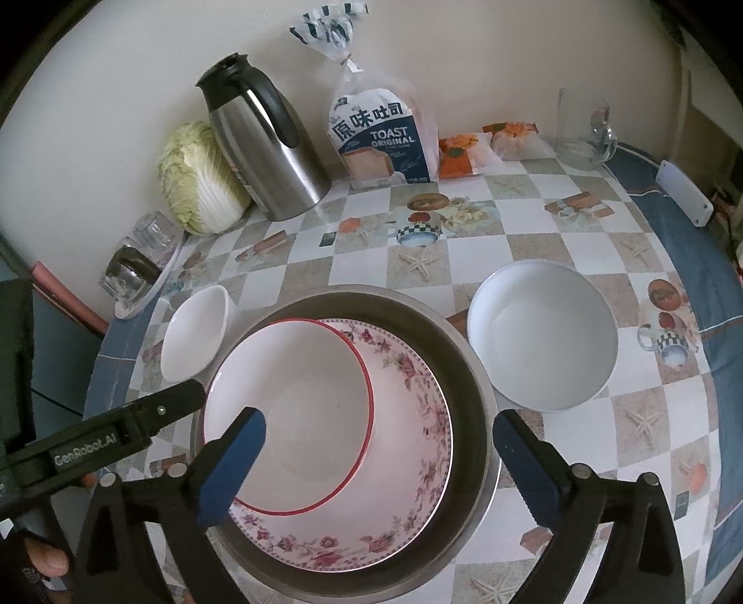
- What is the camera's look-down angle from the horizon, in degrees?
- About 52 deg.
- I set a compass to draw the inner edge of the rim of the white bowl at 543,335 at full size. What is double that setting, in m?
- About 0.103 m.
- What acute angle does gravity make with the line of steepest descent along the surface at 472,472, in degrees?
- About 80 deg.
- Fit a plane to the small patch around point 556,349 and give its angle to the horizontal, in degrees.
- About 12 deg.
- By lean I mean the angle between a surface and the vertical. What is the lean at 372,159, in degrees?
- About 0 deg.
